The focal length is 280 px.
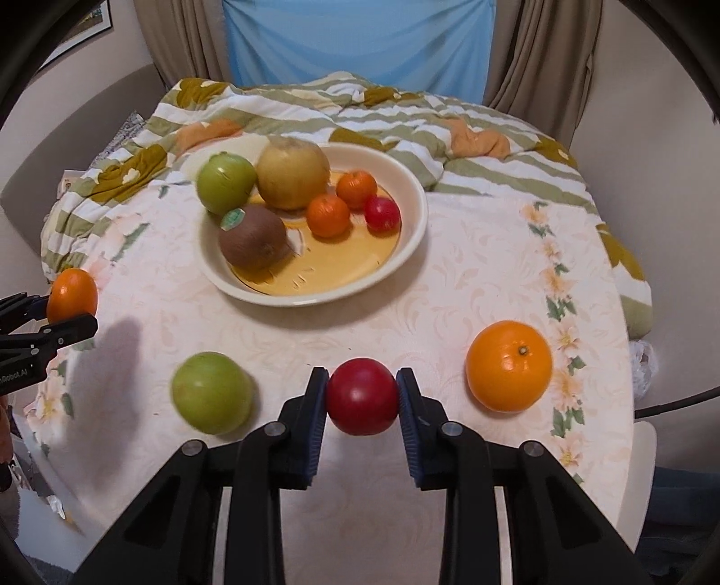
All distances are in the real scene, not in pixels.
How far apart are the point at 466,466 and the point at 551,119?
58.86 inches

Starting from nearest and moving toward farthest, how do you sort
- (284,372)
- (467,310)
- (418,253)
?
(284,372)
(467,310)
(418,253)

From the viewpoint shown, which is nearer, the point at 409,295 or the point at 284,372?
the point at 284,372

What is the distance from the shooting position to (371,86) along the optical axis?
2.829ft

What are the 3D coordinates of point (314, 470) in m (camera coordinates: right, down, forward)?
(-0.014, 0.050, 0.073)

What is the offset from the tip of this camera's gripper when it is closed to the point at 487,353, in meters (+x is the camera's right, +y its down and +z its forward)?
(0.073, -0.009, 0.020)

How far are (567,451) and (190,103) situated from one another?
131.4 cm

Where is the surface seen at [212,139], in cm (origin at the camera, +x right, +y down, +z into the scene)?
(-47.1, -53.2, 66.4)

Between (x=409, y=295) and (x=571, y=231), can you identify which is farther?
(x=571, y=231)

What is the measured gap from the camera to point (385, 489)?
144mm

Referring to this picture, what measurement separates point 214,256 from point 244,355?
0.087 metres

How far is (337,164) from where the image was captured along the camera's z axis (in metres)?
0.272

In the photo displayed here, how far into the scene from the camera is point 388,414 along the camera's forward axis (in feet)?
0.351

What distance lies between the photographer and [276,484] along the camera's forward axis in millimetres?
63

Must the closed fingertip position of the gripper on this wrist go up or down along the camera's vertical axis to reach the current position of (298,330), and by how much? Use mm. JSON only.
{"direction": "up", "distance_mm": 20}

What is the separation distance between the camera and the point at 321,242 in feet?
0.751

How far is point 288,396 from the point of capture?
0.174m

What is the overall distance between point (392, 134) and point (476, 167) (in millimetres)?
250

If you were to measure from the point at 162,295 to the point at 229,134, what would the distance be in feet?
2.477

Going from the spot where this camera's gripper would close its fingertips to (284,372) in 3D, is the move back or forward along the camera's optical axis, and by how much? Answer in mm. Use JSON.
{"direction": "forward", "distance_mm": 52}

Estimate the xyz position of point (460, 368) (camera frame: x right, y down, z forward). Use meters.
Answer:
(0.070, 0.043, 0.182)

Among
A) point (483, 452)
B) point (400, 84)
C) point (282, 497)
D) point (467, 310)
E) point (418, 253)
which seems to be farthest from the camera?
point (400, 84)

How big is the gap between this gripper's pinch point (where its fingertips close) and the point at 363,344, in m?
0.063

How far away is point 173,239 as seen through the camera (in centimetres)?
24.9

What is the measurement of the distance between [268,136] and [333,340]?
0.668 meters

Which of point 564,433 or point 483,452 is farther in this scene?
point 564,433

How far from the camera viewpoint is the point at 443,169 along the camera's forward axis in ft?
1.967
